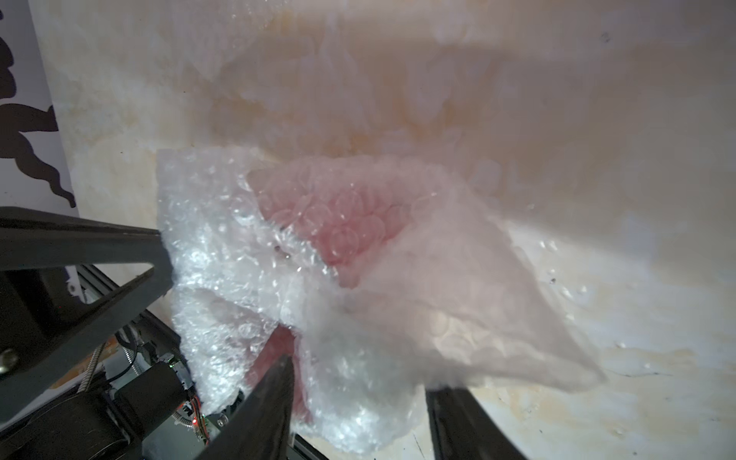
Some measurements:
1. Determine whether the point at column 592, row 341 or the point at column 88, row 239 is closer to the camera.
point at column 88, row 239
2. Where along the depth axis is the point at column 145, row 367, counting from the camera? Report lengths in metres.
0.396
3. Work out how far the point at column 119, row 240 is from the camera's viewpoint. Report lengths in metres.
0.111
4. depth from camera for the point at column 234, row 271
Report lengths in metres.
0.112
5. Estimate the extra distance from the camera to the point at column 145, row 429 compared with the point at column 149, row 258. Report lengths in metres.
0.174
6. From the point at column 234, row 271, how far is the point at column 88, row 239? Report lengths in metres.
0.058
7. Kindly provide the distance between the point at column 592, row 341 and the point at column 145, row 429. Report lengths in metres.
0.428
